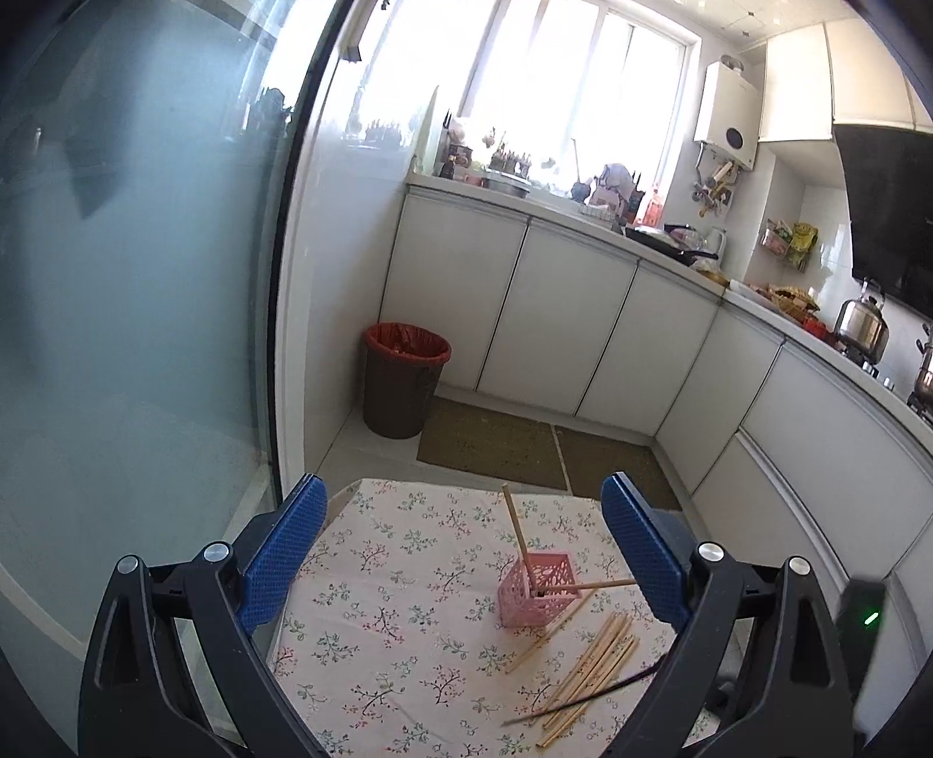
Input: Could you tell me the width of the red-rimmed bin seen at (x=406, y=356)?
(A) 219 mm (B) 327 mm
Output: A
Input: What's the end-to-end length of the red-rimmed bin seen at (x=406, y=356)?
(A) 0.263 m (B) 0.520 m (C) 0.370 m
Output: C
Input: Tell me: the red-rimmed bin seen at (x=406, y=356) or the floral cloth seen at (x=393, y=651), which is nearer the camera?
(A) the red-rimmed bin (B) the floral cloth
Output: B
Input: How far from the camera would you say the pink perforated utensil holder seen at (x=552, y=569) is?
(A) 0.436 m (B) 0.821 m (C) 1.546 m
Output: A
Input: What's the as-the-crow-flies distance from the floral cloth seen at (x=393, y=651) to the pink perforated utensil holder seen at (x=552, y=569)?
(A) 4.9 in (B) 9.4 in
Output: B
